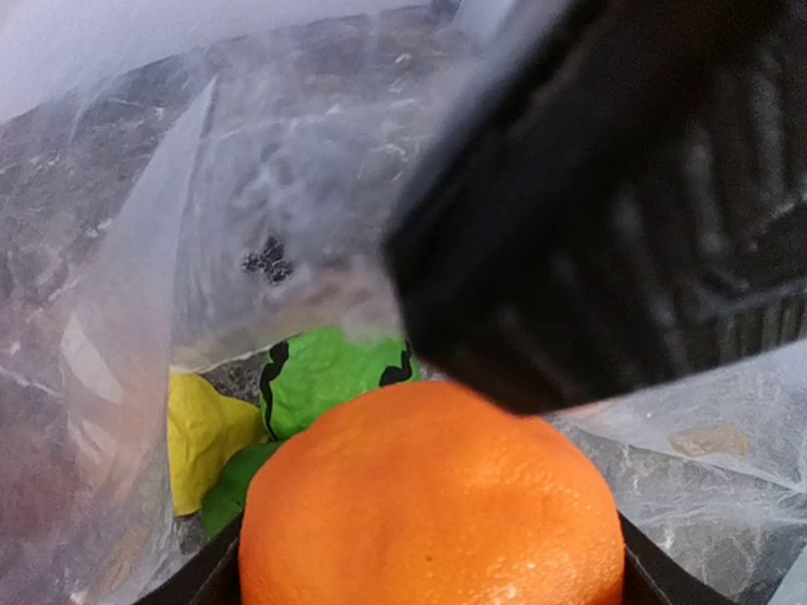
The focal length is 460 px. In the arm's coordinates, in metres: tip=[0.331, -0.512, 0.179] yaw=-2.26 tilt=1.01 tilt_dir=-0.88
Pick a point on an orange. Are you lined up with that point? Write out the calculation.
Orange: at (420, 494)
Where the gripper would land if lowered vertically: (427, 528)
Error right in the image ≈ -0.013 m
Error up in the image ≈ 0.003 m
Image right, in the arm's axes = (cos(yaw), sin(yaw)) = (cos(-2.26), sin(-2.26)) = (-0.636, -0.772)
Image up, in the arm's axes = (-sin(yaw), cos(yaw)) = (0.772, -0.636)
Move = error right × image right + error up × image up = -0.013 × (-0.636, -0.772) + 0.003 × (0.772, -0.636) = (0.011, 0.008) m
Goal = tip + move = (0.331, -0.512) + (0.011, 0.008) = (0.342, -0.504) m
Distance to move = √(0.011² + 0.008²) = 0.014 m
Lined up (within 0.02 m)? 0.014 < 0.02, so yes
